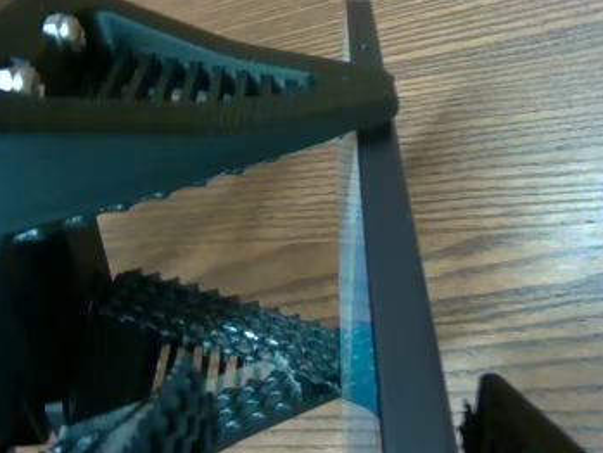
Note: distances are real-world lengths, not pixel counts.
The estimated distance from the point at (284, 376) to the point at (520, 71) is 18.6cm.
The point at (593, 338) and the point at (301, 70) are 17.8cm apart.
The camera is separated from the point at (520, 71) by 25.3cm.
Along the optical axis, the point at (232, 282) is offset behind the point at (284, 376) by 16.1cm.
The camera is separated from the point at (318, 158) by 30.0cm.
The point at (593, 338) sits 21.9cm from the camera.
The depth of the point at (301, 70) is 10.9cm.
